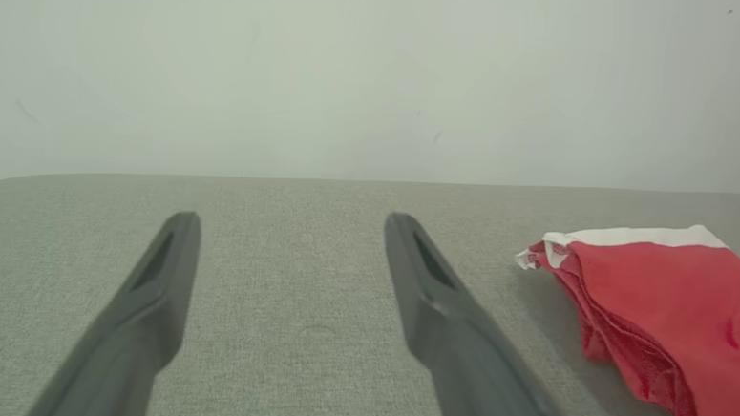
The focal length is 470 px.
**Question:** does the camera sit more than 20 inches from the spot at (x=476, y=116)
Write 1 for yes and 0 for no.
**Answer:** 1

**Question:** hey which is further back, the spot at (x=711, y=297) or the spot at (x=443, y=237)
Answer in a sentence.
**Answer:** Comparing the spot at (x=711, y=297) with the spot at (x=443, y=237), the object at greater depth is the spot at (x=443, y=237).

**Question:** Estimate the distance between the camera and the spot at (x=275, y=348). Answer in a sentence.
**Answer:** The estimated depth of the spot at (x=275, y=348) from the camera is 10.4 inches.

